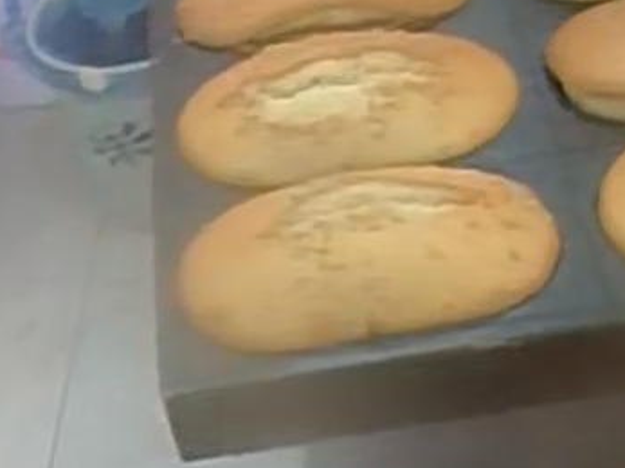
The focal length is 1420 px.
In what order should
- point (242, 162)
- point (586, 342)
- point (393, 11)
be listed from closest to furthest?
point (586, 342)
point (242, 162)
point (393, 11)

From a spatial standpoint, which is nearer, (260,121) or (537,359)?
(537,359)

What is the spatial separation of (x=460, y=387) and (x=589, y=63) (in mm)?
128

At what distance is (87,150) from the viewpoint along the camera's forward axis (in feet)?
6.571

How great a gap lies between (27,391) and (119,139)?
490 mm

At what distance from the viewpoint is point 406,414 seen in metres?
0.424

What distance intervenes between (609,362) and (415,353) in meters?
0.058

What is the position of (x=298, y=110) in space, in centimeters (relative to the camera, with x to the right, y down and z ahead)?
(-0.5, -4.1, 47.1)

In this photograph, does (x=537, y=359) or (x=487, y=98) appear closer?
(x=537, y=359)

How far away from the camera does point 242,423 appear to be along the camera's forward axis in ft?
1.381

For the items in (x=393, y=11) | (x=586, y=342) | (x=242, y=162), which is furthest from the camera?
(x=393, y=11)

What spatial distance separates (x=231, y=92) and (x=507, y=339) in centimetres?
13.9

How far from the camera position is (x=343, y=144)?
460 millimetres

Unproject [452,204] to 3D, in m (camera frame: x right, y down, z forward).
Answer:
(0.042, -0.009, 0.425)

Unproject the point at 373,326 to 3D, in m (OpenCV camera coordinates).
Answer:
(0.018, 0.027, 0.418)

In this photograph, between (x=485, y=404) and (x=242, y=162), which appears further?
(x=242, y=162)

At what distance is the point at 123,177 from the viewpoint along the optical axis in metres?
1.985

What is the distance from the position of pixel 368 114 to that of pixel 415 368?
0.306 feet

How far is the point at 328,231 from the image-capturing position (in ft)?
1.385

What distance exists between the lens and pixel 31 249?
7.128 ft

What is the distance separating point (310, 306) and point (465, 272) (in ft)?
0.153

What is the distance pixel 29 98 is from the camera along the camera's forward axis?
2203 millimetres

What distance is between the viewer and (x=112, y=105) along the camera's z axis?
6.226ft
